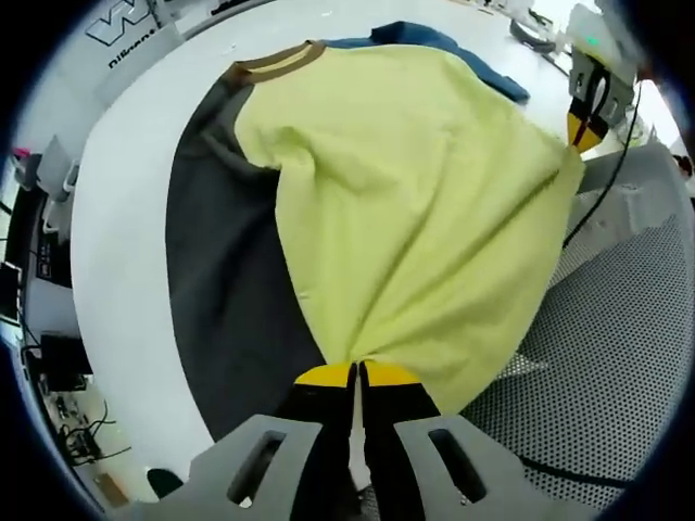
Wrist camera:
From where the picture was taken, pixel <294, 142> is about 16.2 centimetres away.
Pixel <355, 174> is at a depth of 15.0 centimetres.
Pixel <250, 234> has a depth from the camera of 14.8 centimetres.
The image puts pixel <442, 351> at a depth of 12.5 centimetres.
